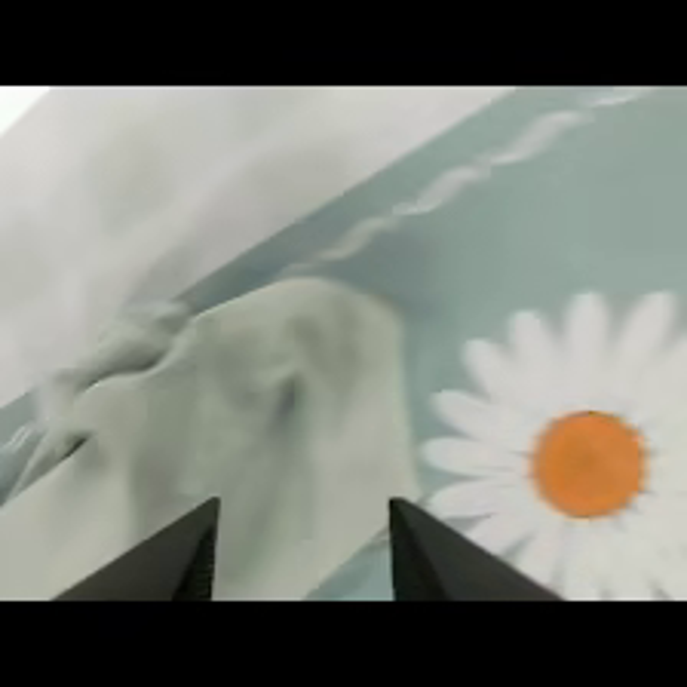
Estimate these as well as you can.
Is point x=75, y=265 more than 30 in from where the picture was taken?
no
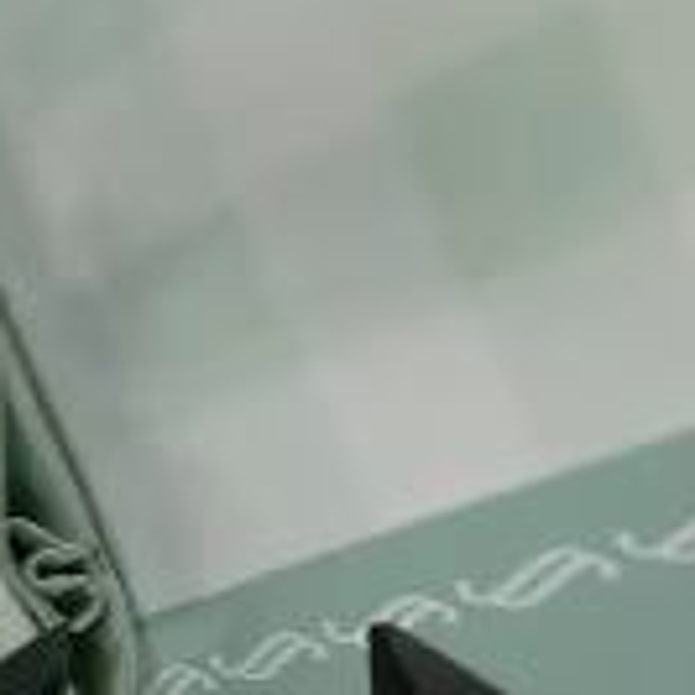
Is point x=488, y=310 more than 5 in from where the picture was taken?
yes
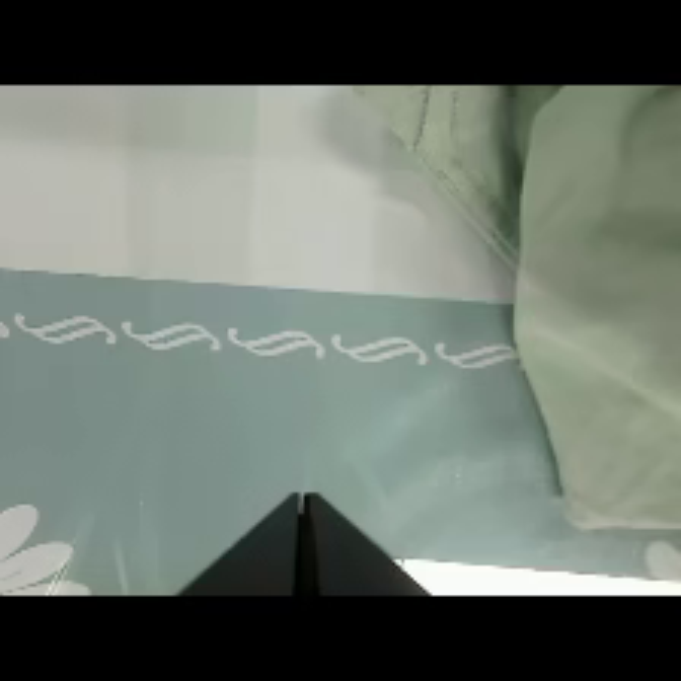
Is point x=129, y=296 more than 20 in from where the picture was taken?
no
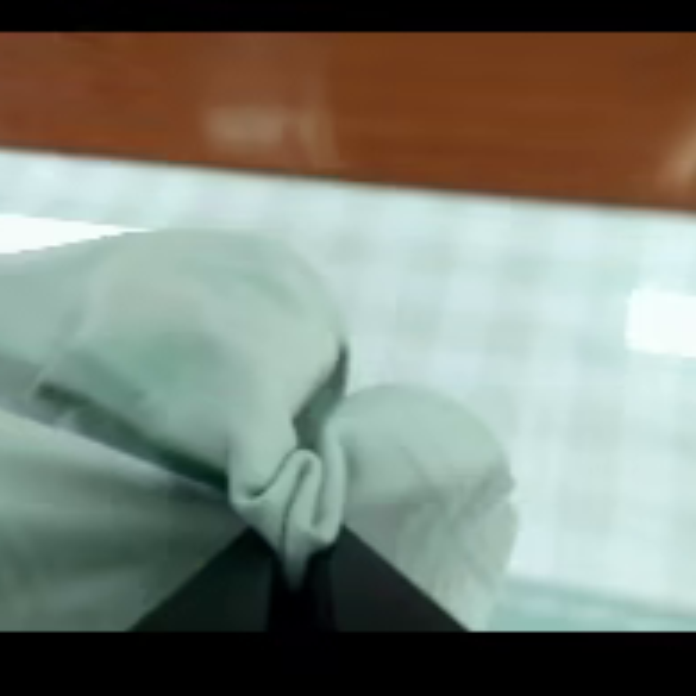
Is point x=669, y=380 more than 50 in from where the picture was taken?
no
